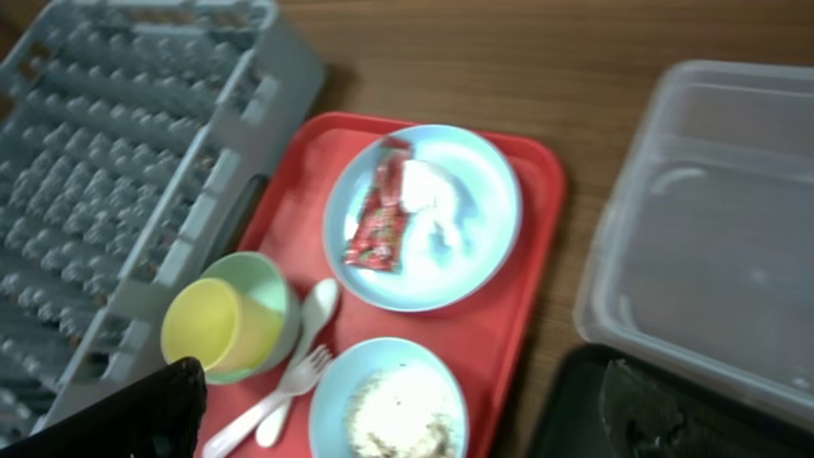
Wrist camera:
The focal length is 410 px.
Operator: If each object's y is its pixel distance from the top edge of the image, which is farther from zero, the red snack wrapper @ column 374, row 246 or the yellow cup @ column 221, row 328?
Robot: The yellow cup.
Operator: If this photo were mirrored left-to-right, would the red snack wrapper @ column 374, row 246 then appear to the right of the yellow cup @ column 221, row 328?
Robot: No.
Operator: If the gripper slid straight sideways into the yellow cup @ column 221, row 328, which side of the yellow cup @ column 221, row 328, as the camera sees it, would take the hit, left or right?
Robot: Right.
